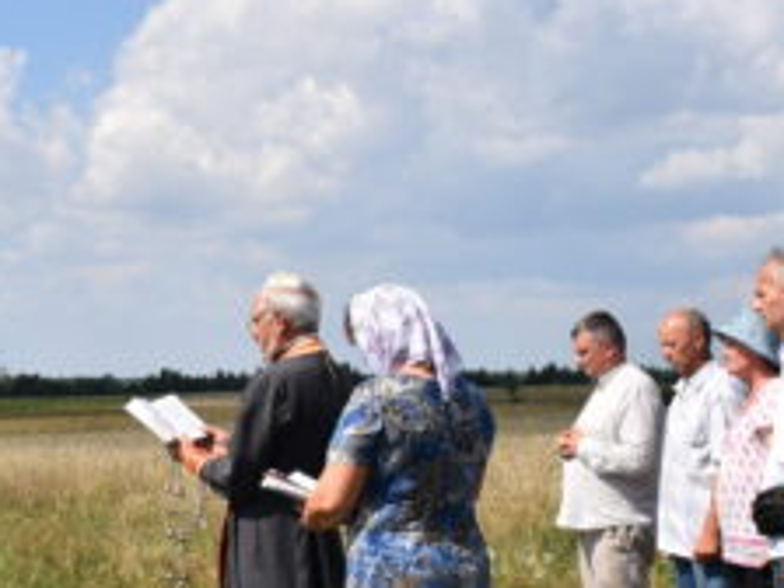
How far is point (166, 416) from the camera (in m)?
6.72
